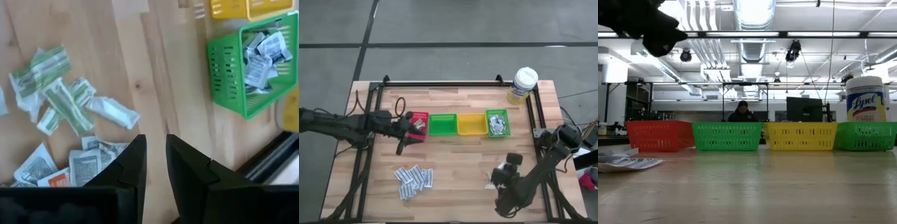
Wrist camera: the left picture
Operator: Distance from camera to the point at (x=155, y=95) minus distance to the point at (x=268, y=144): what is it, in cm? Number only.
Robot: -19.2
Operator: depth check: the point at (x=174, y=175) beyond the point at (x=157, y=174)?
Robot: No.
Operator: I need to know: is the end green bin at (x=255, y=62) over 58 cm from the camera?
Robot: No.
